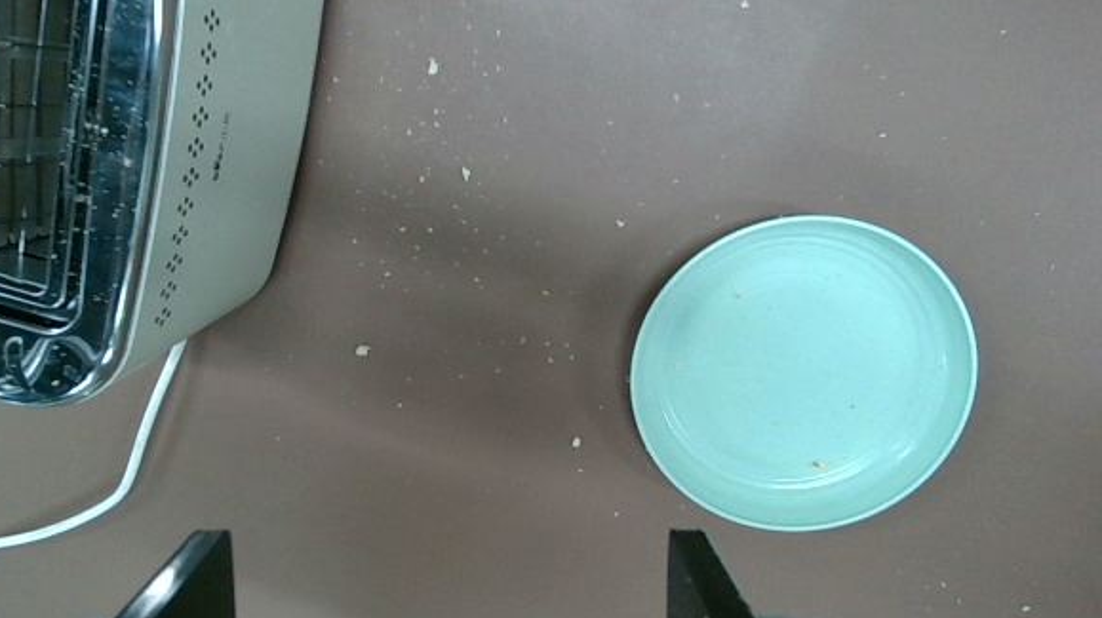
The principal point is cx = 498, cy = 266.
Query: Assuming the axes x right, y down, z forward, what is the location of the toaster in m relative to the camera?
Result: (-0.130, -0.093, 0.263)
